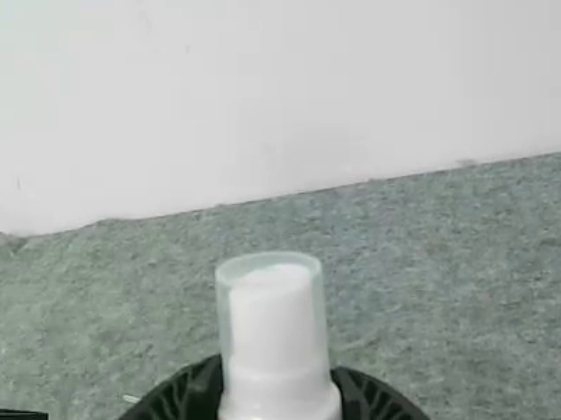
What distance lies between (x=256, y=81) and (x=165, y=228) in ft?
0.39

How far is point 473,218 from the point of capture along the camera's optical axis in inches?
13.82

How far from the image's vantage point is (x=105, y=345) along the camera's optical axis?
355 millimetres

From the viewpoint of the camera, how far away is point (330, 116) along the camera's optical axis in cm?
40.5

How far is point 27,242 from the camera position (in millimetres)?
477

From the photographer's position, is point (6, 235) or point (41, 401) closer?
point (41, 401)

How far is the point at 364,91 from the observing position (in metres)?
0.39

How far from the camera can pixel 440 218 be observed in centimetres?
35.9

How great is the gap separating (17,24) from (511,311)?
1.098 feet

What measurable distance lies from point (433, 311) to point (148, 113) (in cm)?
23.0

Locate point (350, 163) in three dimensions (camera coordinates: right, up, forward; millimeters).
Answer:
(47, 30, 420)

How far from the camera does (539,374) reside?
261 mm

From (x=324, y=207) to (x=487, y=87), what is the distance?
0.398 ft

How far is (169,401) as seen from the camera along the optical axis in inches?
4.50

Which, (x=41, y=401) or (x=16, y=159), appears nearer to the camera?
(x=41, y=401)

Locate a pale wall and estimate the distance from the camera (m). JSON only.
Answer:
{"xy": [306, 45], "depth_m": 0.384}

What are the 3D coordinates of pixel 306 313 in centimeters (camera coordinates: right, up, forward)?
(0.5, -1.8, 11.0)
